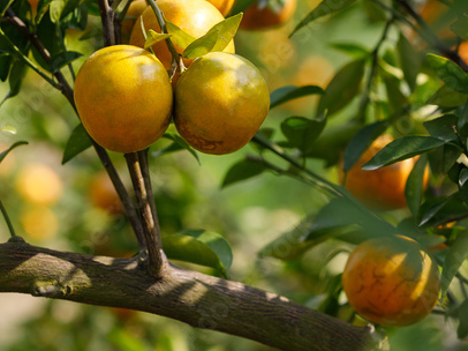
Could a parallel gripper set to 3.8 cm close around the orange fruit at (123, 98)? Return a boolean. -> false
